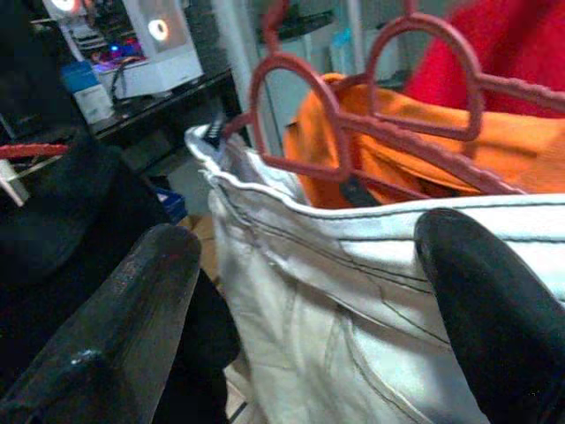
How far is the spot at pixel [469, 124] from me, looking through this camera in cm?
17cm

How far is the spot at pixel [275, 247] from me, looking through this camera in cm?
18cm

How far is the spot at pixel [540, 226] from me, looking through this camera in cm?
9cm

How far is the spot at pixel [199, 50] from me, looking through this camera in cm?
116cm

